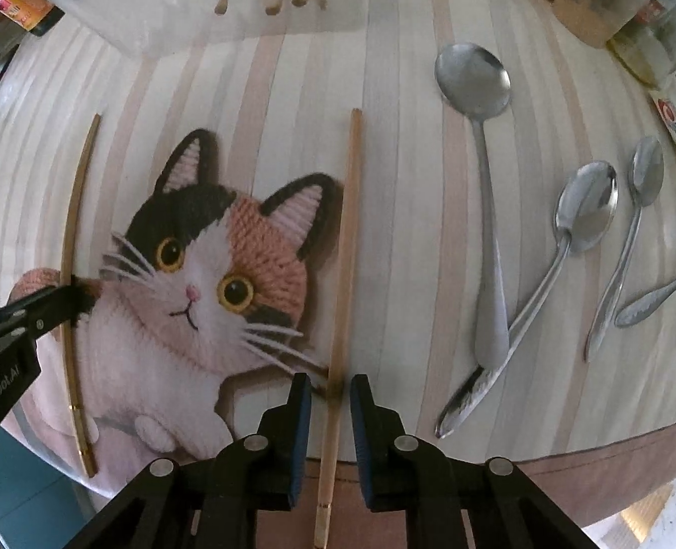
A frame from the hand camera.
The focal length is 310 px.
Question: Please report the distance between the lens and the point at column 296, row 528.
Answer: About 11.9 centimeters.

Question: Say the depth of the point at column 572, row 351.
Answer: About 11.7 centimeters.

Question: Distance of the point at column 572, row 332 from the lens?
Answer: About 11.7 centimeters.

Question: Could you estimate how far the point at column 521, row 87 is from the camera?
Answer: About 12.2 centimeters.

Question: What's the depth of the point at column 143, row 171 in this frame?
Answer: About 13.0 centimeters.

Question: the depth at the point at column 308, row 96?
Answer: About 12.7 centimeters.

